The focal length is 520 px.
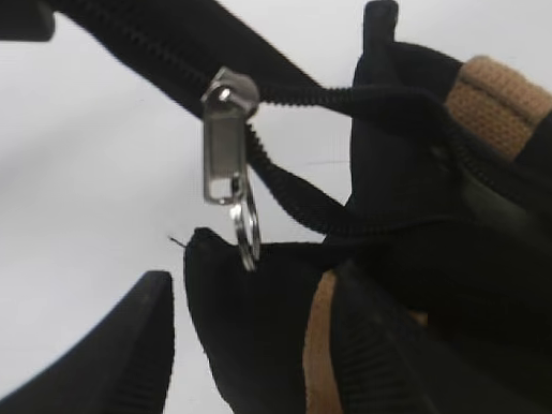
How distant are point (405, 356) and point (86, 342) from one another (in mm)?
51

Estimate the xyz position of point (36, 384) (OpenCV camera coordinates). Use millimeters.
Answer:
(-34, 25, 75)

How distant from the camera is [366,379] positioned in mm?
94

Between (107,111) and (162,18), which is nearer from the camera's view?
(162,18)

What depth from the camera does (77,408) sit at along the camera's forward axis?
0.223 ft

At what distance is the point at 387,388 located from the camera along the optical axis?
0.082 m

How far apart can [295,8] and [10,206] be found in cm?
23.5

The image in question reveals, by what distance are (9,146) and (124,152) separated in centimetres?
8.9

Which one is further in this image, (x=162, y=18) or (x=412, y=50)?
(x=412, y=50)

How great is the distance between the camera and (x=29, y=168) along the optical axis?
338 millimetres

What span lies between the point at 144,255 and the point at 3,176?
0.406 feet

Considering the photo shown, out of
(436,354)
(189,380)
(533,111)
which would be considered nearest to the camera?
(436,354)

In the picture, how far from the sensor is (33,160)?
34.0cm

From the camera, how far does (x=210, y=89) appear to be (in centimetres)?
11.1

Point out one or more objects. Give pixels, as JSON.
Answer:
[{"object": "tan strap", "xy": [321, 394]}]

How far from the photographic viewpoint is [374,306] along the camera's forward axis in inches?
3.87

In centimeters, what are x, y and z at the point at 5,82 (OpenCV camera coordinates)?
(-19.6, -9.1, 37.8)

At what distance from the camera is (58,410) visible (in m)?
0.067
